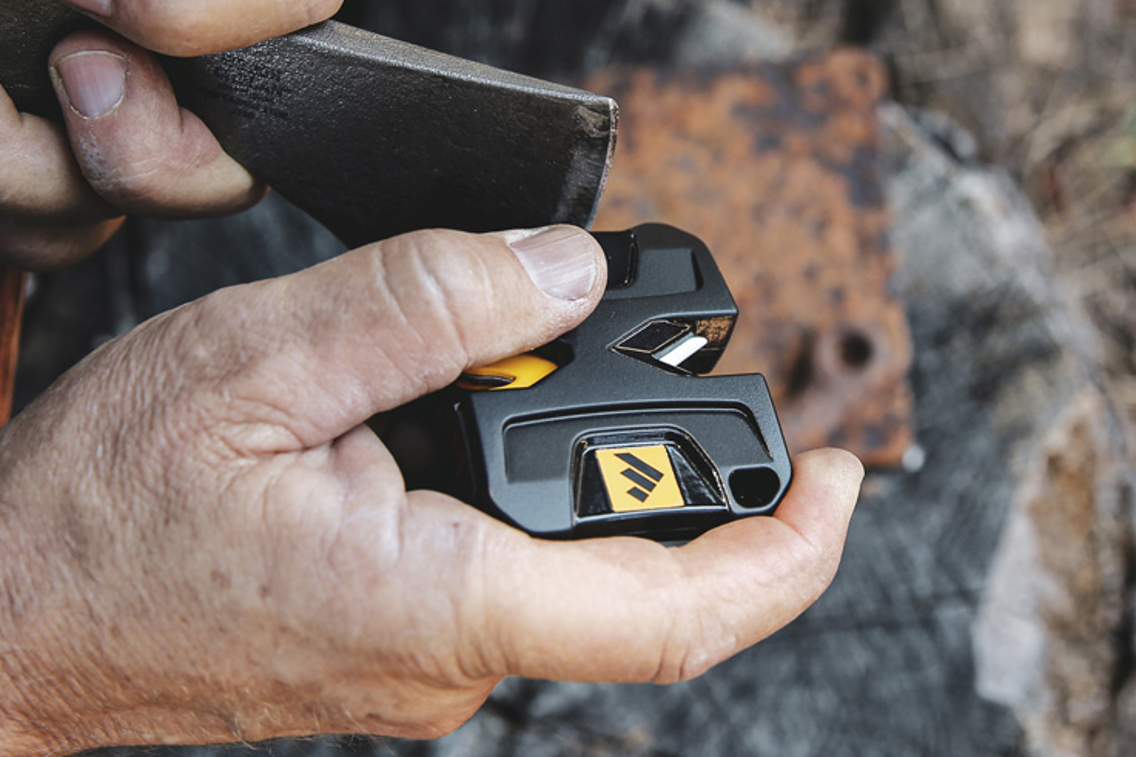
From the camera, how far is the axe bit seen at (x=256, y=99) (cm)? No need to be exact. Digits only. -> 26
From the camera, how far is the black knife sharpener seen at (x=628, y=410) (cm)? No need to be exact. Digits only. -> 24
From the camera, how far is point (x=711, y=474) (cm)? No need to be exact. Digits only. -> 24
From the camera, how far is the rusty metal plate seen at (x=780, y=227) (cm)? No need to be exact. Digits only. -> 37
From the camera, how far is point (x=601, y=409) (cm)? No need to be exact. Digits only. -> 24
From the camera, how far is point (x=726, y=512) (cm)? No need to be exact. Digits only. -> 24
